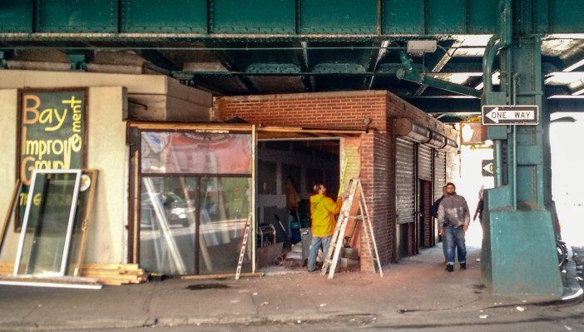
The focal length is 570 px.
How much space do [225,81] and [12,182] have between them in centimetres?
542

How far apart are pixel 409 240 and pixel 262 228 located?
4637 millimetres

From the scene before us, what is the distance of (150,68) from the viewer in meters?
12.3

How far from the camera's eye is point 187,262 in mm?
11289

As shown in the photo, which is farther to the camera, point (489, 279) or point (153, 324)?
point (489, 279)

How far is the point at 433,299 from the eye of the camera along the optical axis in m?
9.45

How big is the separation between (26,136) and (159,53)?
10.3 ft

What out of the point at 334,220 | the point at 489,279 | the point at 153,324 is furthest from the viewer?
the point at 334,220

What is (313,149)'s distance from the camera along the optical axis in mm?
18328

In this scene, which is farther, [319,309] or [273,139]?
[273,139]

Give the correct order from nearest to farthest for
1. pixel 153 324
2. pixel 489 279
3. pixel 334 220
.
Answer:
pixel 153 324
pixel 489 279
pixel 334 220

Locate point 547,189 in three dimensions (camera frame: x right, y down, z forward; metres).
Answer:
(6.78, 0.62, 15.21)

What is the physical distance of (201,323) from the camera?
8102mm

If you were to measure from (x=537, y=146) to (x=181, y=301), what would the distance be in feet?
22.0

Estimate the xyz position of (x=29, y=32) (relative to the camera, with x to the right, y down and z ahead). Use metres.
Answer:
(-4.75, -2.41, 10.38)

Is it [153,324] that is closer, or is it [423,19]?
[153,324]

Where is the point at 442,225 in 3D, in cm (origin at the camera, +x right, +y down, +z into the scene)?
(341, 134, 1304)

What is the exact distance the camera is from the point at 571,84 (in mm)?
15445

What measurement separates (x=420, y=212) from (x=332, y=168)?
147 inches

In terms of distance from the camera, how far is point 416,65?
1250 centimetres

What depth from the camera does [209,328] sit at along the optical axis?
7.84 m

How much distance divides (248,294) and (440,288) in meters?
3.54

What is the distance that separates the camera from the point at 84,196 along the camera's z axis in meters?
10.9
